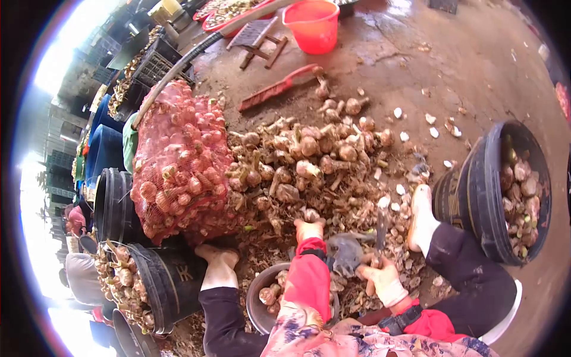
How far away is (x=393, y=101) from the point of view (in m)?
0.681

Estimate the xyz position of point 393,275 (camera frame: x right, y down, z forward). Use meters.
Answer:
(0.200, 0.203, 0.334)

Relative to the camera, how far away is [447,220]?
420 millimetres

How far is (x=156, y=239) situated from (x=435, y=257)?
93.4cm

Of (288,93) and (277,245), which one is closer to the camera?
(277,245)

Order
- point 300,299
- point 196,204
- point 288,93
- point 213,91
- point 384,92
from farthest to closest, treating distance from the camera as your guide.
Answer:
point 213,91, point 288,93, point 384,92, point 196,204, point 300,299

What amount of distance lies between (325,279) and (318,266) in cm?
3.7

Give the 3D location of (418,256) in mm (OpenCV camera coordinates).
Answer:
(437, 275, 557)

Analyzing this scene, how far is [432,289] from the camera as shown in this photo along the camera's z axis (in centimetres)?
50.4

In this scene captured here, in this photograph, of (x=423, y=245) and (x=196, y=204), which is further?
(x=196, y=204)

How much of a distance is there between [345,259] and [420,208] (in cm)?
30.7

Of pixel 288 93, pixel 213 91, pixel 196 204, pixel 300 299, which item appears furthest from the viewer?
pixel 213 91

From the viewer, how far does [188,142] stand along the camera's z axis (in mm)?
515

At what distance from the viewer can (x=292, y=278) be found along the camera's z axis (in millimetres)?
367

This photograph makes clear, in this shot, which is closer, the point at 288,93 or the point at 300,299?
the point at 300,299

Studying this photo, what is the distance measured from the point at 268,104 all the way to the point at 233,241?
2.112 feet

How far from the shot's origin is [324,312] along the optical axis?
0.993 feet

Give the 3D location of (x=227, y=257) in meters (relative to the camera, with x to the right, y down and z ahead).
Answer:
(-0.297, 0.292, 0.645)

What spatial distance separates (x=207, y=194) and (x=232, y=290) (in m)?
0.350

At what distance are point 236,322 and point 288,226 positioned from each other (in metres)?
0.398

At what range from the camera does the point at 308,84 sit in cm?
78.2

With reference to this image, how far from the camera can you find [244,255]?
712 mm

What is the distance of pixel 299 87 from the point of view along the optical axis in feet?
2.582
